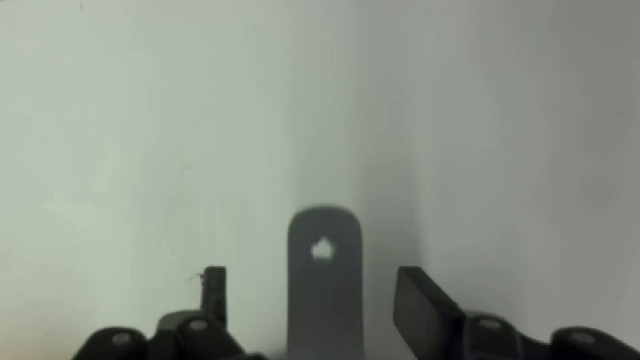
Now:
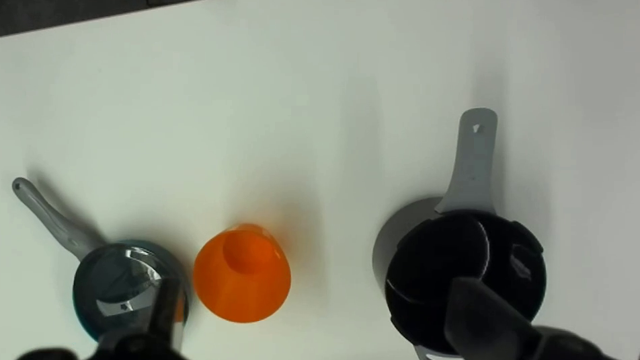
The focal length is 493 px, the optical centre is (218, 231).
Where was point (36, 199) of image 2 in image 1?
out of view
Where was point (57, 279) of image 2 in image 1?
out of view
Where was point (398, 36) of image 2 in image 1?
[212, 85]
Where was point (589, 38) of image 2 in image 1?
[550, 100]
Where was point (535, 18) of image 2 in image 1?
[451, 61]
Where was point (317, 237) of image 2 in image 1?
out of view
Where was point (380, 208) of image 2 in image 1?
out of view
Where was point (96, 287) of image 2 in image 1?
out of view
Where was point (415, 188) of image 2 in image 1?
[257, 350]
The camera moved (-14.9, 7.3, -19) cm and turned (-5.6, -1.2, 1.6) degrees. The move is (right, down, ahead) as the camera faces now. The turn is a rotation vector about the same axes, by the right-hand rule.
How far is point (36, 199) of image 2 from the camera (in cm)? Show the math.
In image 1: out of view, so can't triangulate
Estimated depth ≈ 46.5 cm
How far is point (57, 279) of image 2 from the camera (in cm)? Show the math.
In image 1: out of view, so can't triangulate
Estimated depth ≈ 51.2 cm
